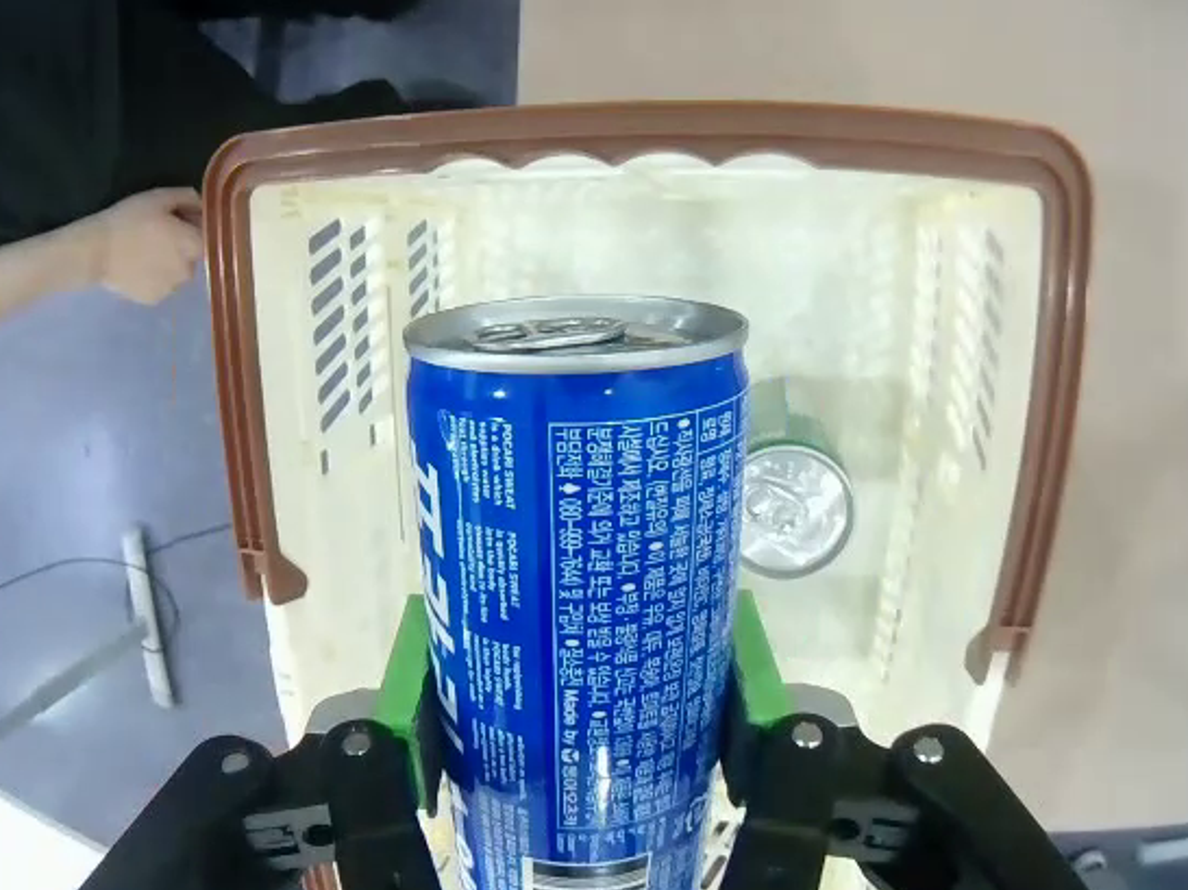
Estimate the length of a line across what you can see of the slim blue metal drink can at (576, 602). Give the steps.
Physical size ~ 4.5 cm
Edge pixels: (427, 607), (731, 597)
Size in the image = sqrt((731 - 427)**2 + (607 - 597)**2) = 304 px
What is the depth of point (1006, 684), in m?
0.20
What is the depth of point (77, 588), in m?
1.79
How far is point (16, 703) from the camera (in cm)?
203.5
